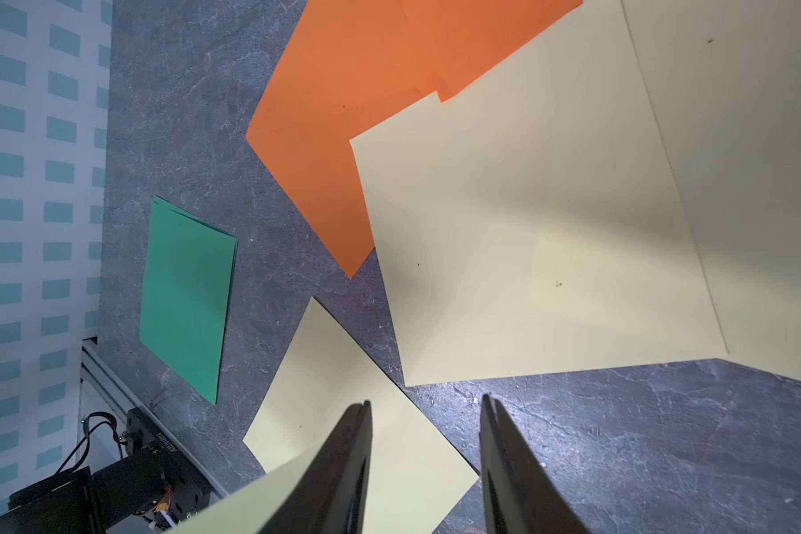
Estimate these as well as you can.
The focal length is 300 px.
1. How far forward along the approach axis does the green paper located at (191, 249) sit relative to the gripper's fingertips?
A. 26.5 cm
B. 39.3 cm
A
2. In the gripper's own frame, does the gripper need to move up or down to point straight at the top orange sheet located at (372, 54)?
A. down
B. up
B
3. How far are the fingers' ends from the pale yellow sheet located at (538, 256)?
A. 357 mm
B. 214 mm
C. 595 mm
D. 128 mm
D
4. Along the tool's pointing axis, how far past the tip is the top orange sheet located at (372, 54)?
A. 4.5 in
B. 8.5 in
B
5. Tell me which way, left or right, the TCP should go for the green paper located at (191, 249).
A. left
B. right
A
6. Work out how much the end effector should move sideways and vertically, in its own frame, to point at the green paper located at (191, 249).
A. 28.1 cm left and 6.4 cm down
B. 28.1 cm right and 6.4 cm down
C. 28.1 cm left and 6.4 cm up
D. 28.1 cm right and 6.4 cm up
A
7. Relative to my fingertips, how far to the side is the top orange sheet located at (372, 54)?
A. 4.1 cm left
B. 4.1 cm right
A
